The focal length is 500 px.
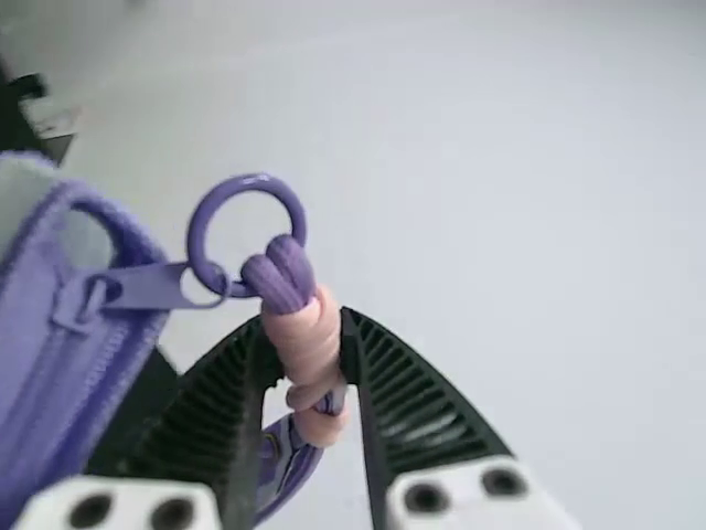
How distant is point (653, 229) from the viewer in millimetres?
615

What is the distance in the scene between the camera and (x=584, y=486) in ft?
1.570

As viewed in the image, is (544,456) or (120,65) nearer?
(544,456)

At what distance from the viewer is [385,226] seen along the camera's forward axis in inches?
26.22

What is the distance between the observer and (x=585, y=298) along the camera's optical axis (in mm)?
578

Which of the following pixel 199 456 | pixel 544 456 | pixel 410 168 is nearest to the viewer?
pixel 199 456

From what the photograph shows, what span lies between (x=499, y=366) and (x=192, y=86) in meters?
0.692

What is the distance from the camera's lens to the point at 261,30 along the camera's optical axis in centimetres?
93.2

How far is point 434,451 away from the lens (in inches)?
3.47

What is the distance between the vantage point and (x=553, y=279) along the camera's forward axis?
59.6 cm

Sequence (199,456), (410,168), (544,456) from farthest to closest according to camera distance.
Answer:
1. (410,168)
2. (544,456)
3. (199,456)

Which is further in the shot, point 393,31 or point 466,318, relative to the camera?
point 393,31

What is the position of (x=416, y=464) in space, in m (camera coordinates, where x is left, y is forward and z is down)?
(-0.012, 0.086, 0.035)

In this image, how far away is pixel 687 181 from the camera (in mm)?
645

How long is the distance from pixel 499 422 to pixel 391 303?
0.586 feet

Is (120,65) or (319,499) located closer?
(319,499)

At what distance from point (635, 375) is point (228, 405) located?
545 millimetres

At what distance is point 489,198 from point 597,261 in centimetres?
15.4

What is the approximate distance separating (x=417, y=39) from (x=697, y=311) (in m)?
0.595

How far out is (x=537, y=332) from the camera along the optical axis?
1.850ft

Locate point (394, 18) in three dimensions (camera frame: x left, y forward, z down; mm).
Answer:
(-85, 898, -432)

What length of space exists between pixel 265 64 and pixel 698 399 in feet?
2.600

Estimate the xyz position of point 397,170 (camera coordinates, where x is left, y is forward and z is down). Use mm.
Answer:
(-73, 714, -127)
